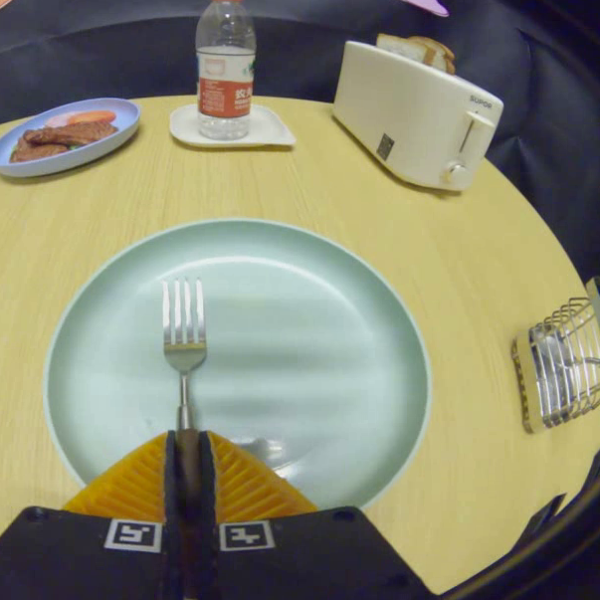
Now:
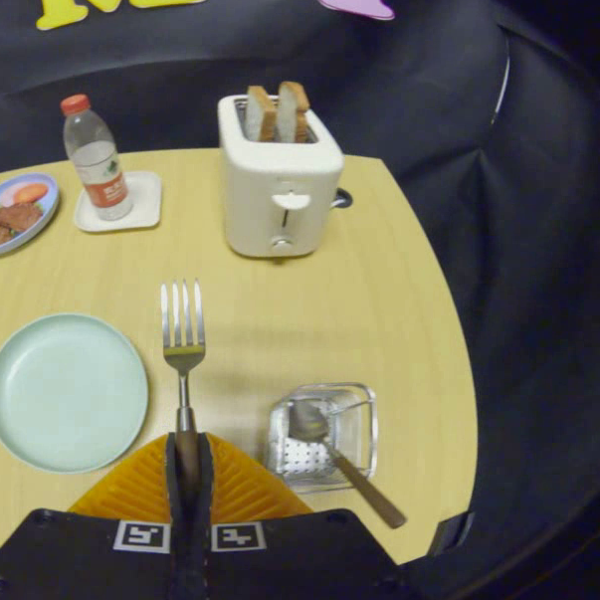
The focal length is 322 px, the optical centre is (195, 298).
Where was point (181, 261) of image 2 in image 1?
[346, 185]
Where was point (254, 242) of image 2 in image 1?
[432, 164]
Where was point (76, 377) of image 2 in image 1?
[266, 341]
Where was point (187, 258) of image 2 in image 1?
[351, 183]
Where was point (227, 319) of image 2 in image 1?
[433, 251]
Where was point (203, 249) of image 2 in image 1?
[362, 177]
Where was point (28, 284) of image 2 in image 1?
[111, 204]
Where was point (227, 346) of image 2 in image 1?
[450, 281]
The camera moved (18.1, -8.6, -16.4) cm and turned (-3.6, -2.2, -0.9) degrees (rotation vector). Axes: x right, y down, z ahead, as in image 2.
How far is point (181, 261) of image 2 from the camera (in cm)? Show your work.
In image 1: (346, 185)
Lens distortion: too large to triangulate
Estimated depth ≈ 42.6 cm
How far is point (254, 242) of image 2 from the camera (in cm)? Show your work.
In image 1: (432, 164)
Lens distortion: too large to triangulate
Estimated depth ≈ 38.1 cm
